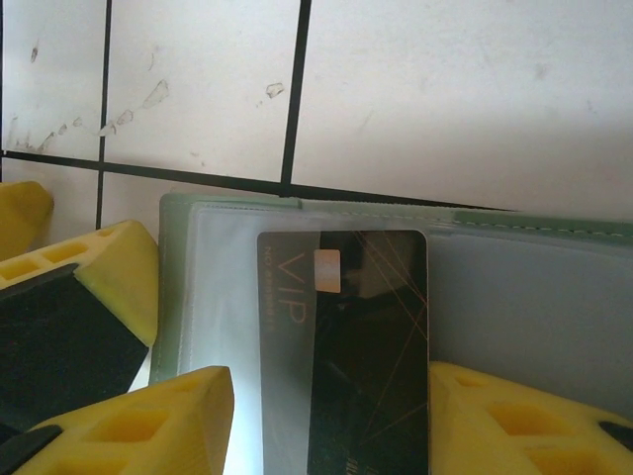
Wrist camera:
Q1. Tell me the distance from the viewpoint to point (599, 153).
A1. 8.0 cm.

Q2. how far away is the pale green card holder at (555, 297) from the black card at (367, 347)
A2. 4.4 cm.

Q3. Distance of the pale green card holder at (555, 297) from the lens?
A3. 8.4 cm.

